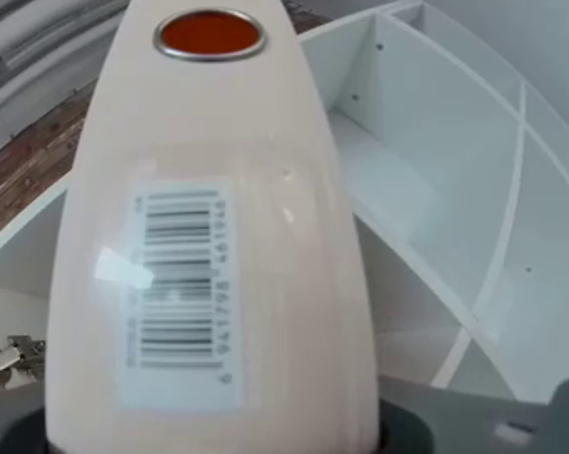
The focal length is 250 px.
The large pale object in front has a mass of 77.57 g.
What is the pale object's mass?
77.57 g

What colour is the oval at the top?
Orange-red

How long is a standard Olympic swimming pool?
50 metres

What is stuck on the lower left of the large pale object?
It is a white barcode sticker.

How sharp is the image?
Somewhat soft and blurry

What's nearer the camera in this picture, the spot at column 54, row 40 or the spot at column 127, row 122?
the spot at column 127, row 122

For this image, determine the depth of the spot at column 49, row 74. In inches, please. No need to be exact. Spell it out.
eighteen inches

